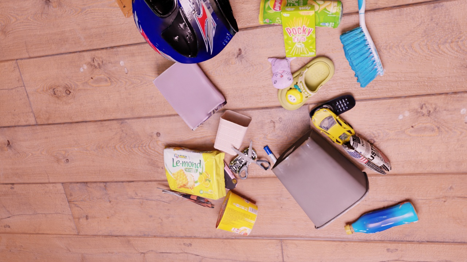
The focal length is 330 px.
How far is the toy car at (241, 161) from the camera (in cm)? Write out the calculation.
Endpoints: (230, 169), (255, 150)
Actual size: about 10.5 cm
Apparent size = sqrt((255 - 230)^2 + (169 - 150)^2) = 31 px
Depth = focal length * actual size / apparent size = 330 * 10.5 / 31 = 111.8 cm
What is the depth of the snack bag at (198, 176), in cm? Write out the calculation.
Endpoints: (165, 174), (224, 174)
Actual size: about 19.7 cm
Apparent size = 224 - 165 = 59 px
Depth = focal length * actual size / apparent size = 330 * 19.7 / 59 = 110.2 cm
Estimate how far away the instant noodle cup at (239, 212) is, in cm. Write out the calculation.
Endpoints: (231, 190), (217, 229)
Actual size: about 14.0 cm
Apparent size = sqrt((231 - 217)^2 + (229 - 190)^2) = 41 px
Depth = focal length * actual size / apparent size = 330 * 14.0 / 41 = 112.7 cm
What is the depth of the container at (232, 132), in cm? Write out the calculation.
Endpoints: (238, 112), (223, 151)
Actual size: about 13.2 cm
Apparent size = sqrt((238 - 223)^2 + (151 - 112)^2) = 42 px
Depth = focal length * actual size / apparent size = 330 * 13.2 / 42 = 103.7 cm
